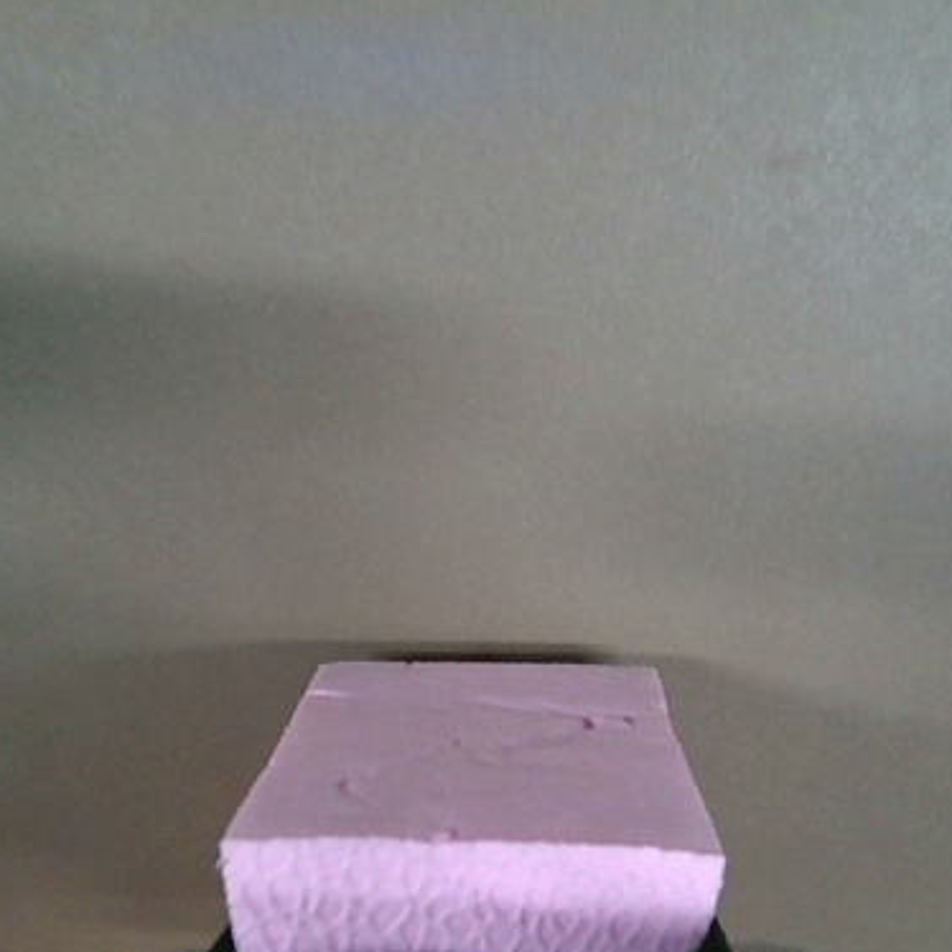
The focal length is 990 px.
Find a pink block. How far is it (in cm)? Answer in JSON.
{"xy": [472, 859], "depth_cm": 11.6}
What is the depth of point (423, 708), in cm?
15.9
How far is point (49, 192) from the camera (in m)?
0.169
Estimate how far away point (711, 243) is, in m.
0.175
